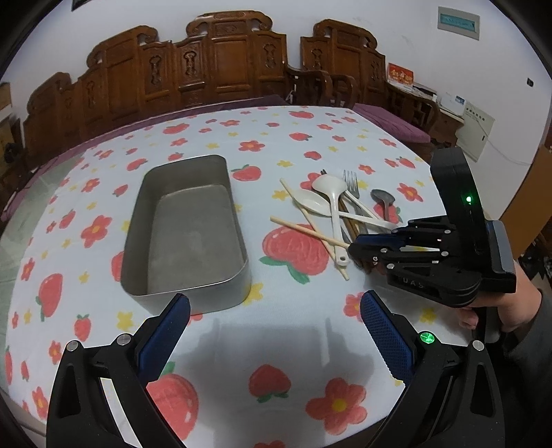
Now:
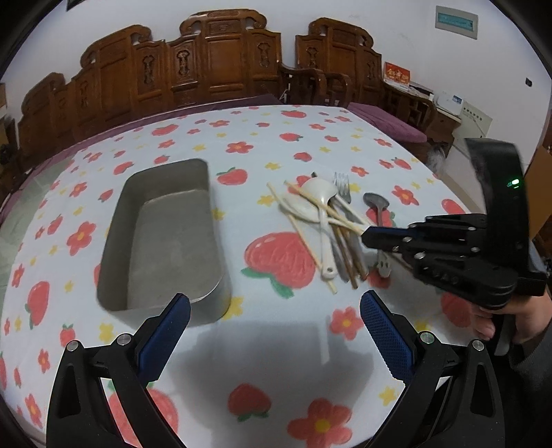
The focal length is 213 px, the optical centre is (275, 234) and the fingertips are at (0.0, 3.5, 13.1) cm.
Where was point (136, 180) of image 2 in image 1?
[154, 175]
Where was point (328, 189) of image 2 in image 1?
[338, 185]
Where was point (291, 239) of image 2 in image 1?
[305, 231]
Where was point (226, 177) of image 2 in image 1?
[240, 174]
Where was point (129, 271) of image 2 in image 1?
[148, 261]
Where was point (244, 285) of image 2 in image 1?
[263, 272]
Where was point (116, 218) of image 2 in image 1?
[137, 210]
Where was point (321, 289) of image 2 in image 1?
[334, 276]
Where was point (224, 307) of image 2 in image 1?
[245, 292]
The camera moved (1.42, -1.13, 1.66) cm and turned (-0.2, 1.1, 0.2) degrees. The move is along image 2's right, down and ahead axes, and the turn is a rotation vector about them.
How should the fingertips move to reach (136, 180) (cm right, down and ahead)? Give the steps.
In image 1: (154, 175)
Lens distortion: too large to triangulate
Depth by eye ≈ 24.8 cm
Right of the camera ≈ -19.8 cm
Down from the camera ≈ -7.6 cm
From the fingertips = (right, down, depth) - fingertips = (-19.8, -7.6, 24.8) - (0.0, 3.5, 13.1) = (-19.8, -11.1, 11.7) cm
Would closing now pinch that exact spot? no
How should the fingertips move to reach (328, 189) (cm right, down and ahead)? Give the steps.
In image 1: (338, 185)
Lens distortion: small
Without the rotation = (338, 185) rotated by (0.2, -1.1, -0.2) degrees = (333, 184)
Shift in x = 333 - 328 = 5 px, too small to triangulate
Depth by eye ≈ 28.6 cm
Right of the camera ≈ 7.4 cm
Down from the camera ≈ -6.4 cm
From the fingertips = (right, down, depth) - fingertips = (7.4, -6.4, 28.6) - (0.0, 3.5, 13.1) = (7.4, -9.9, 15.5) cm
Would closing now pinch that exact spot? no
